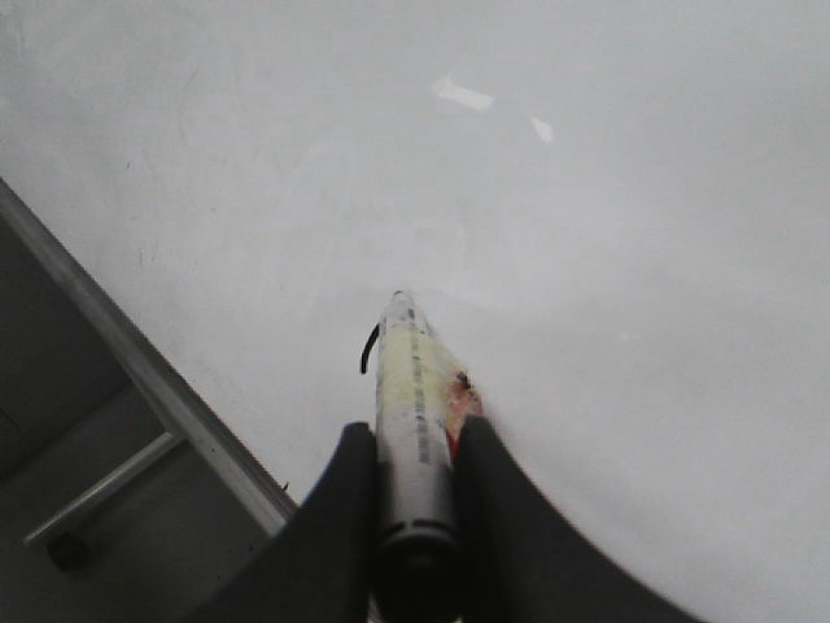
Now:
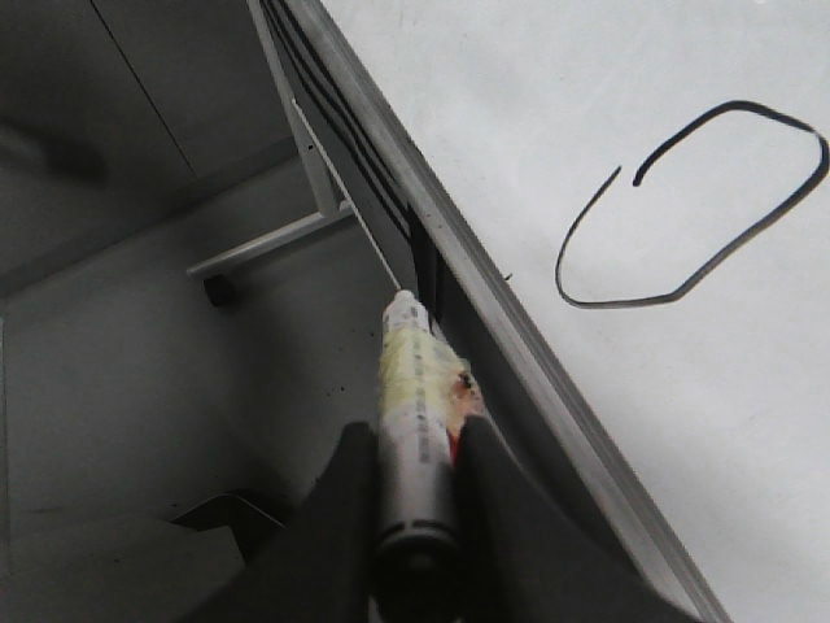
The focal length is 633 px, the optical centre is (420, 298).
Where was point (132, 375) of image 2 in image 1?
out of view
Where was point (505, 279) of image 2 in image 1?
[282, 488]
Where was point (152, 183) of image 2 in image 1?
out of view
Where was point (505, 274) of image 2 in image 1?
[281, 483]
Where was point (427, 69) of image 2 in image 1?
[172, 299]
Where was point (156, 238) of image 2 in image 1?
out of view
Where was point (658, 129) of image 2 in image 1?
[365, 318]
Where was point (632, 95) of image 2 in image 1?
[338, 293]
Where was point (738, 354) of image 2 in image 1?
hidden
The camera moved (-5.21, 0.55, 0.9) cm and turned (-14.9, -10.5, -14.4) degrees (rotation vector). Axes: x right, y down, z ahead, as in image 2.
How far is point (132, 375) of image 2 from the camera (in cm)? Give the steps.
Same point in image 1: out of view, so can't triangulate
Estimated depth ≈ 125.8 cm
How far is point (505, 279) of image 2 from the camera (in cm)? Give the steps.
Same point in image 1: (282, 488)
Lens distortion: small
Without the rotation = (282, 488) rotated by (14.9, 10.5, 14.4) degrees = (382, 293)
Parallax in x = 382 - 505 = -123 px
Pixels from centre = 382 - 420 = -38 px
Depth = (focal length * move right - pixels from centre * move ahead) / parallax = (633 * (-5.21) - (-38) * 0.9) / (-123) = (-3297.93 - (-34.2)) / (-123) = -3263.73 / (-123) = 26.5 cm
